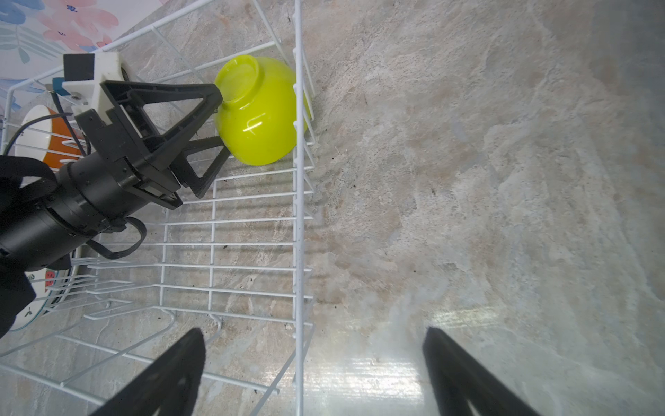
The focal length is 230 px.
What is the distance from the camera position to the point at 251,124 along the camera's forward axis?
220 millimetres

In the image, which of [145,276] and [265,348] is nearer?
[265,348]

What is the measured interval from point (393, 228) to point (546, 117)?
15.8 cm

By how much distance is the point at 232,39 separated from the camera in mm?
346

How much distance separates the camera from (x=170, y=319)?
12.89 inches

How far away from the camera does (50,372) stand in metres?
0.41

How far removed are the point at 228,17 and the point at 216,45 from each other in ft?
0.14

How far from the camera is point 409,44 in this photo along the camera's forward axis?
0.831 ft

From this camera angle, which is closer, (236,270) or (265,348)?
(265,348)

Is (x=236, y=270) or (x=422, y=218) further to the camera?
(x=236, y=270)

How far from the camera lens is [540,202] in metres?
0.20

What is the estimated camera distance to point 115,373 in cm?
35.4

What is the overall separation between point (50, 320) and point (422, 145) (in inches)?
26.61

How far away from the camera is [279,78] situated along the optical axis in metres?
0.22

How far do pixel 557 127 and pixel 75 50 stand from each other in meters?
0.79

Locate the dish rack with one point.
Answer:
(296, 223)

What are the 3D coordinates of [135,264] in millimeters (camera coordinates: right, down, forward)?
(-278, 82, 362)

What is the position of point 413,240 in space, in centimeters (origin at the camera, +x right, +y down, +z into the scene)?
(9.8, 2.9, 23.0)
